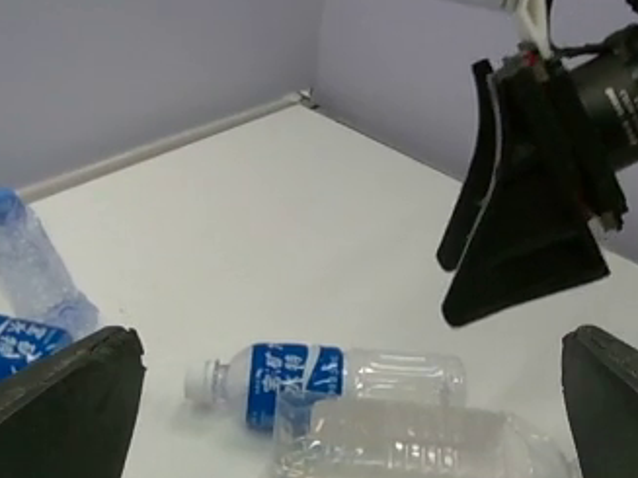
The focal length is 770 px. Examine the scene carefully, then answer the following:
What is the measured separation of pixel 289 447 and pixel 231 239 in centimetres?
32.5

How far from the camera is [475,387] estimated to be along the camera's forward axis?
645 mm

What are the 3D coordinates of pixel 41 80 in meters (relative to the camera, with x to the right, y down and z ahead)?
(-0.276, -0.158, 0.789)

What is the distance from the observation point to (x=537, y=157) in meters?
0.321

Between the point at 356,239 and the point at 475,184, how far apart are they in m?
0.392

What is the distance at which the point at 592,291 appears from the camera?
78.3cm

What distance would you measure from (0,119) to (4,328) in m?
0.297

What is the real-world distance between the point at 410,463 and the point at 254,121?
620 millimetres

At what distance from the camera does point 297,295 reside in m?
0.723

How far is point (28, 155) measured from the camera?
818 mm

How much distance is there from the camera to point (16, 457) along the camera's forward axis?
101 millimetres

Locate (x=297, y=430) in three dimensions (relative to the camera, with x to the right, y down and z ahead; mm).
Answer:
(-14, 128, 511)

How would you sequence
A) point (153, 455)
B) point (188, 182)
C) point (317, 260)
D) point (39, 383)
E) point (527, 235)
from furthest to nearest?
1. point (188, 182)
2. point (317, 260)
3. point (153, 455)
4. point (527, 235)
5. point (39, 383)

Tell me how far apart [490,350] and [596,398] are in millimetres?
582

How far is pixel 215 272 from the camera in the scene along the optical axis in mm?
739

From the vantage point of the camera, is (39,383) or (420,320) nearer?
(39,383)

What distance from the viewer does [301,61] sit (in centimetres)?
108.3

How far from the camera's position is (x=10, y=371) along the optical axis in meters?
0.540

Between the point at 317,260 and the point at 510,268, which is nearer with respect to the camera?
the point at 510,268

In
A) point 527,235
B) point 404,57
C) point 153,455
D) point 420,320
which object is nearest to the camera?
point 527,235

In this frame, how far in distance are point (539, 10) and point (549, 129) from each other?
0.069m

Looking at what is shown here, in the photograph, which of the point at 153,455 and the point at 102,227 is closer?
the point at 153,455

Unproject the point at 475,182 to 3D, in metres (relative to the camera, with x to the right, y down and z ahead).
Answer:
(0.089, -0.032, 0.428)
